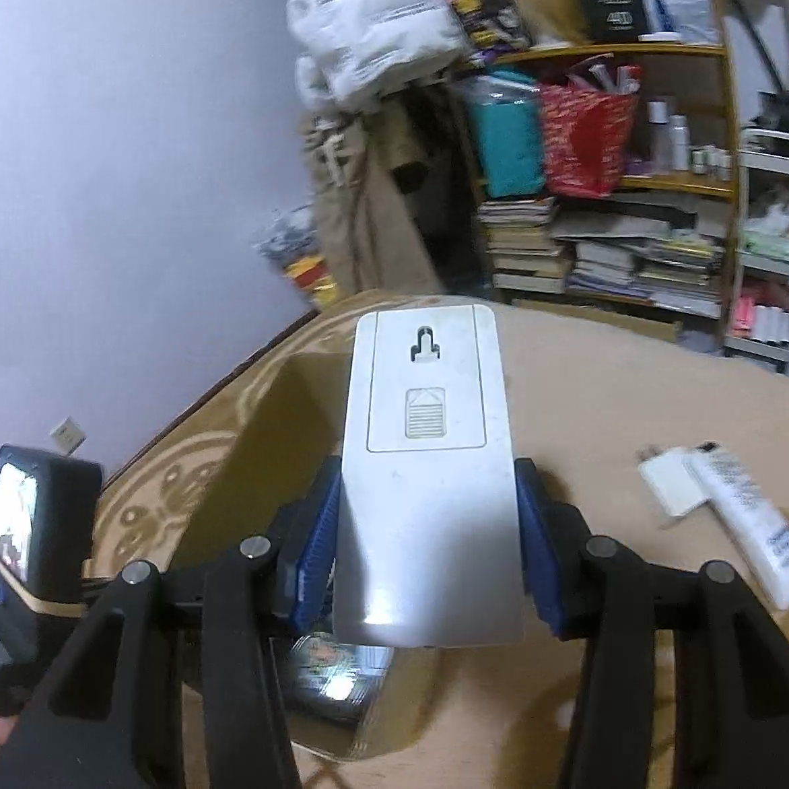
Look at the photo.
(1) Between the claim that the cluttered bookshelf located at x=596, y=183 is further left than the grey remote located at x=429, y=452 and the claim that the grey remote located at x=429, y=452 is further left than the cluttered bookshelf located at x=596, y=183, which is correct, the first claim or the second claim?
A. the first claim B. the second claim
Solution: B. the second claim
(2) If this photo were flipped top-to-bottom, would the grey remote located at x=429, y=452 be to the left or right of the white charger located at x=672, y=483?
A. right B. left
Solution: B. left
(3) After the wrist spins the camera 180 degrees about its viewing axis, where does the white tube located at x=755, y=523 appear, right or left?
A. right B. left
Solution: B. left
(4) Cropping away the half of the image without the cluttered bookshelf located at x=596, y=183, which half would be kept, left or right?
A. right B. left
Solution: A. right
